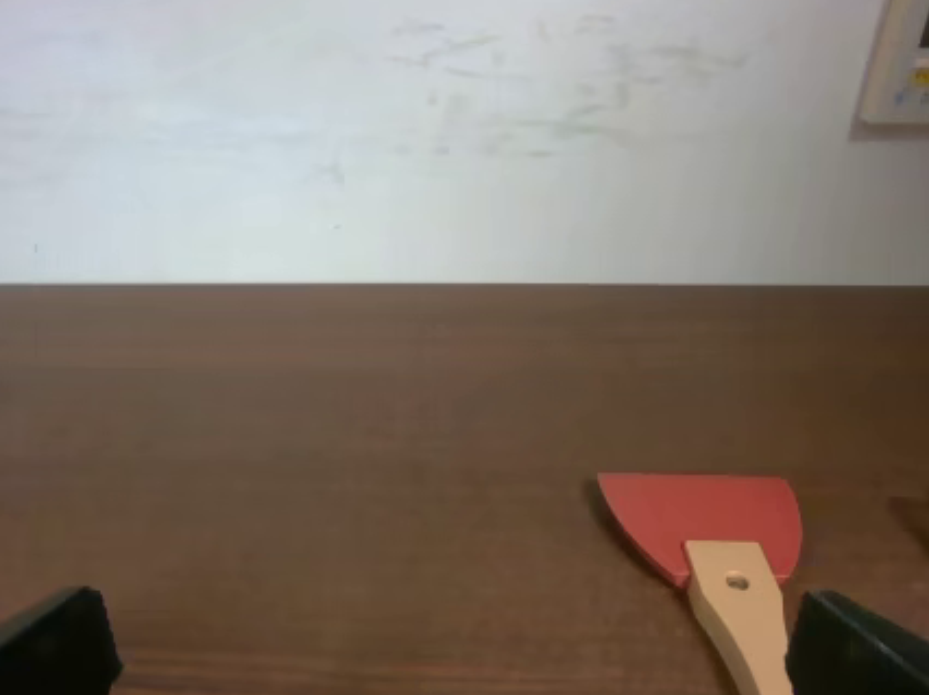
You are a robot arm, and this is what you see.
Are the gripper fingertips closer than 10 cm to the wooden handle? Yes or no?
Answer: no
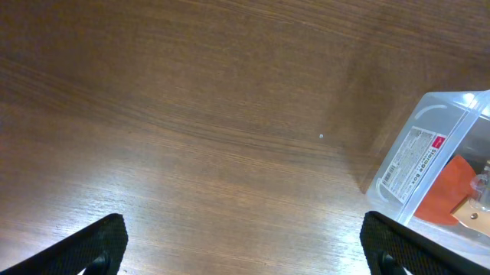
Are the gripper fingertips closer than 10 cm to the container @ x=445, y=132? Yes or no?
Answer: no
